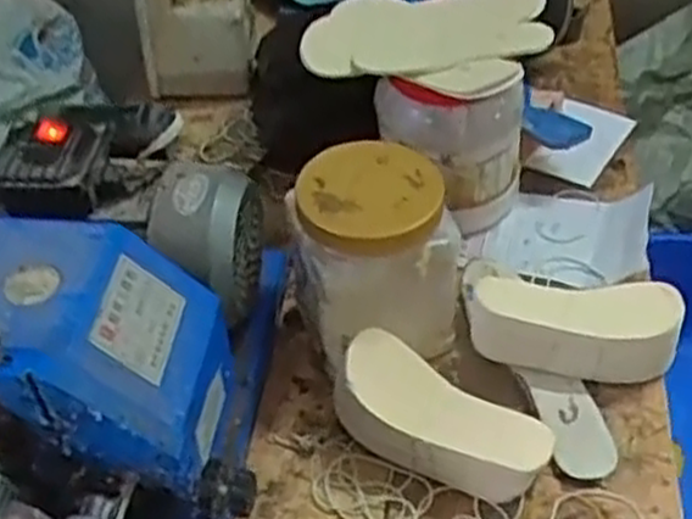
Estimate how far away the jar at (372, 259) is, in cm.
79.5
